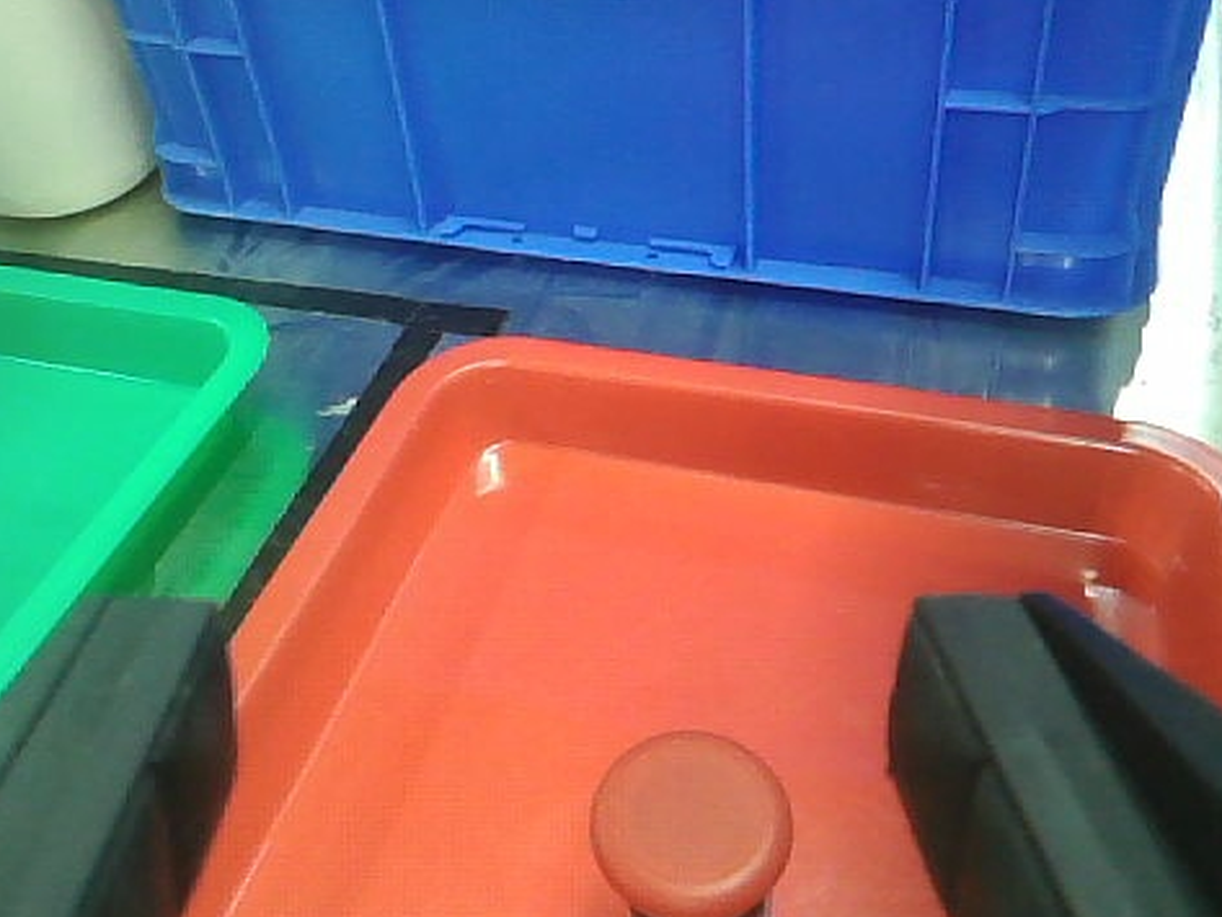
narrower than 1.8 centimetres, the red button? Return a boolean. False
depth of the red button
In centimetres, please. 24.1 centimetres
